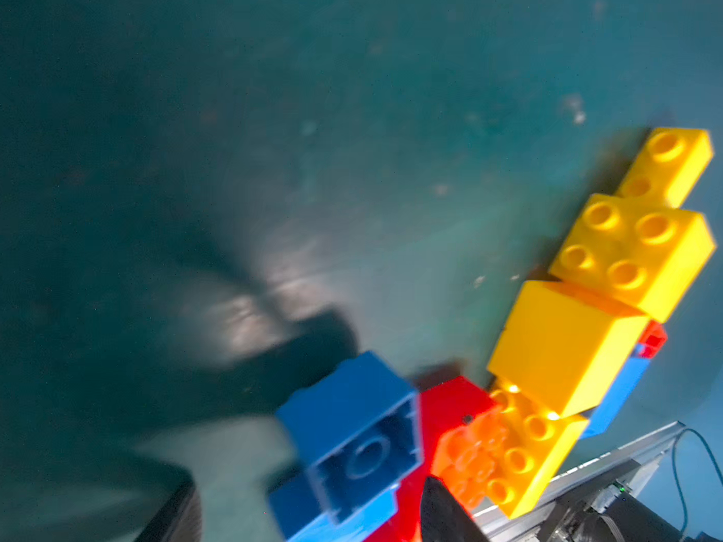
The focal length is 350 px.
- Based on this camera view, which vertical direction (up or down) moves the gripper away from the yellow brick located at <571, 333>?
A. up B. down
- B
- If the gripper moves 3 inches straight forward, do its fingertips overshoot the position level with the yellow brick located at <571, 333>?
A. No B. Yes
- B
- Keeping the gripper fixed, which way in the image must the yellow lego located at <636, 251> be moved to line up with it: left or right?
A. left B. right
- A
